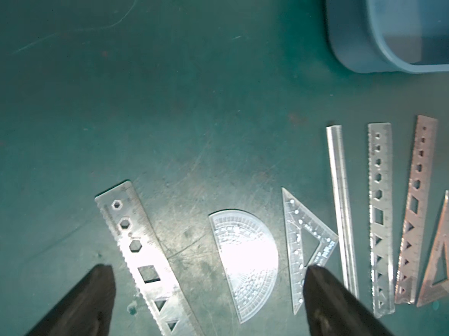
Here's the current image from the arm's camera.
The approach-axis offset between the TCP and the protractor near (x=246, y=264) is 10.8cm.
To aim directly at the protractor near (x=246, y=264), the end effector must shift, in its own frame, down.
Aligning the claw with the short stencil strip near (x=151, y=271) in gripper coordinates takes 5.2cm left and 11.3cm down.
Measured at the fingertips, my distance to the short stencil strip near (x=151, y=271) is 15.4cm.
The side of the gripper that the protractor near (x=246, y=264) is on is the right.
